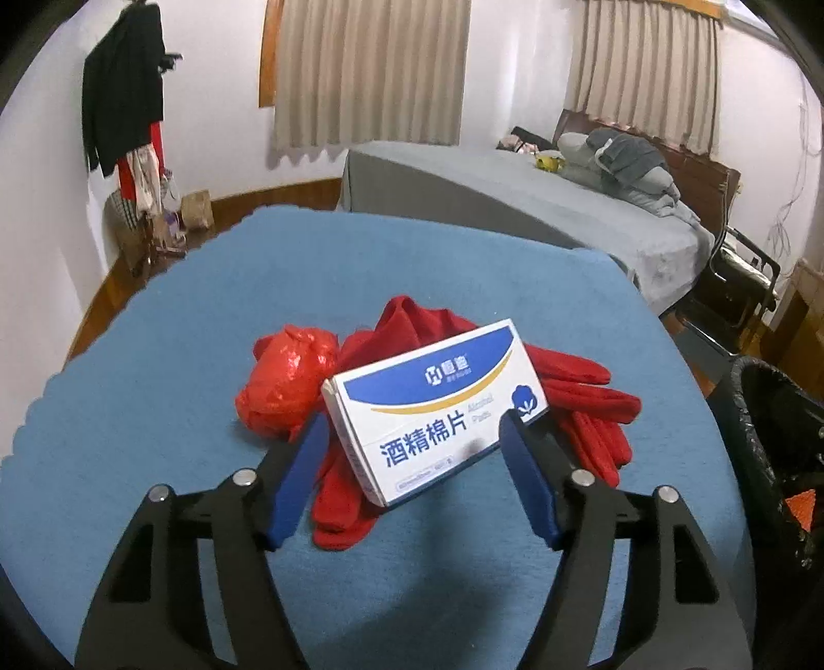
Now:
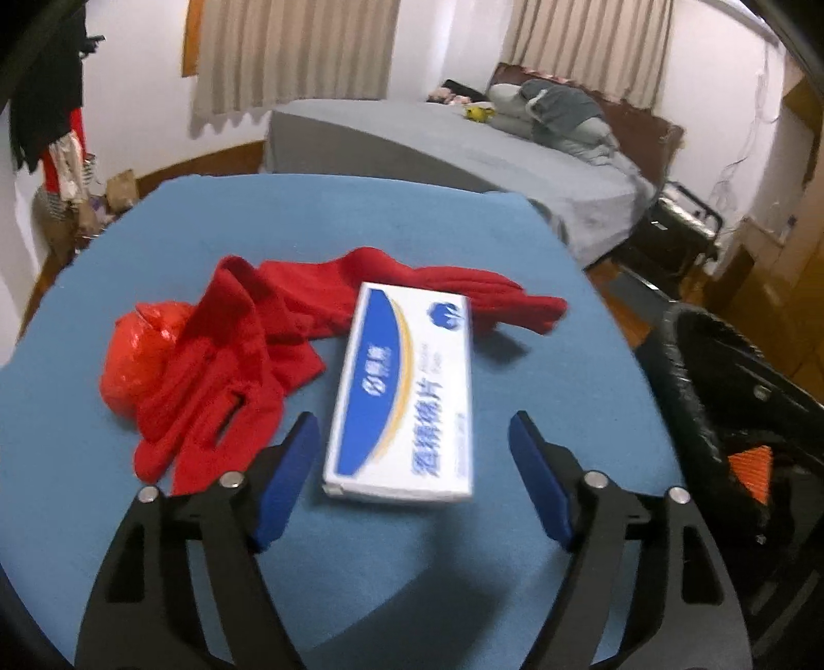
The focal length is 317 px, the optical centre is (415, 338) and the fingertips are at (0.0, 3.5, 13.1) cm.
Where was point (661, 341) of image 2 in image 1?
[730, 392]
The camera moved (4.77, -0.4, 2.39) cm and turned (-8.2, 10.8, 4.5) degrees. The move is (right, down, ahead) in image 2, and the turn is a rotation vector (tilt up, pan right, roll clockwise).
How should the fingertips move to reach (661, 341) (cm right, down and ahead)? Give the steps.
Same point in image 1: (730, 392)
Lens distortion: too large to triangulate
Depth by eye ≈ 21.7 cm
Right of the camera ≈ 21.6 cm
Down from the camera ≈ 0.3 cm
From the fingertips = (right, down, depth) - fingertips = (21.6, 0.3, 21.7) - (0.0, 3.5, 13.1) = (21.6, -3.2, 8.6) cm
Between the fingers? no
